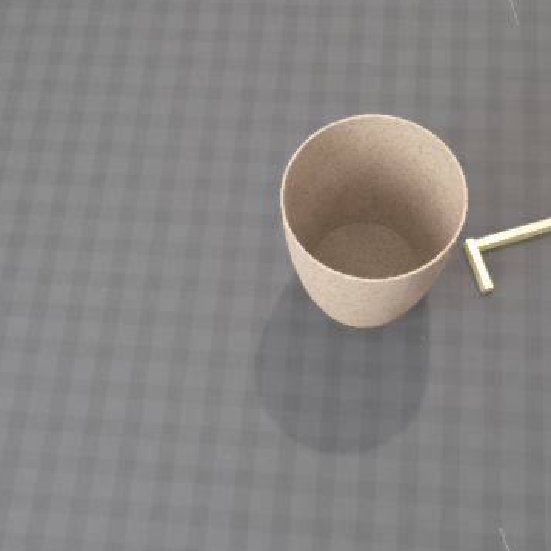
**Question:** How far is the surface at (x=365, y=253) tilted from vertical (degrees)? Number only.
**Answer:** 90

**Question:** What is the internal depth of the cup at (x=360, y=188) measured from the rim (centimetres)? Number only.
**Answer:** 9.8

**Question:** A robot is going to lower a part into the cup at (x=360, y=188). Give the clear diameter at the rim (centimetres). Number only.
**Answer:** 8.5

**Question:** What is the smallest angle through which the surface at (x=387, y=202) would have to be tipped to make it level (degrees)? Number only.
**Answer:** 80

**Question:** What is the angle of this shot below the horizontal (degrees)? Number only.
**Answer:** 68

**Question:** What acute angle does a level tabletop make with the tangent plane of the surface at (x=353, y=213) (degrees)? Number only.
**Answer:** 78

